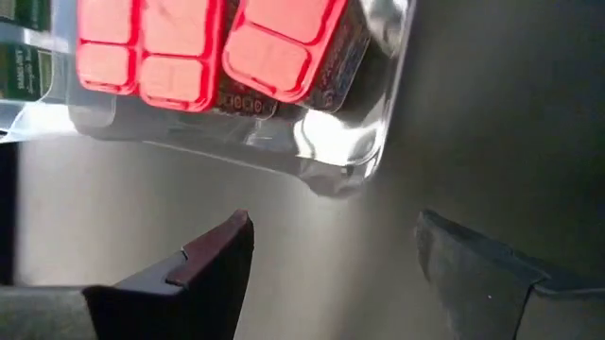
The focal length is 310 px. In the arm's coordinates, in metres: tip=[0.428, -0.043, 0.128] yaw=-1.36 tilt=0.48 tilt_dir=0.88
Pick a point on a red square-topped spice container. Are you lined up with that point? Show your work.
Red square-topped spice container: at (297, 41)
Where the gripper would land: (369, 202)
Gap right in the image ~ -0.018 m
Gap up in the image ~ 0.075 m
Image right, in the arm's axes = (cos(yaw), sin(yaw)) = (cos(-1.36), sin(-1.36)) = (0.209, -0.978)
Image up, in the arm's axes = (-sin(yaw), cos(yaw)) = (0.978, 0.209)
Move = gap right * image right + gap up * image up = -0.018 * (0.209, -0.978) + 0.075 * (0.978, 0.209) = (0.070, 0.033) m
Target = tip + move = (0.428, -0.043) + (0.070, 0.033) = (0.498, -0.010) m
Distance to move = sqrt(0.070**2 + 0.033**2) = 0.077 m
Lined up (within 0.02 m)? 0.077 >= 0.02, so no
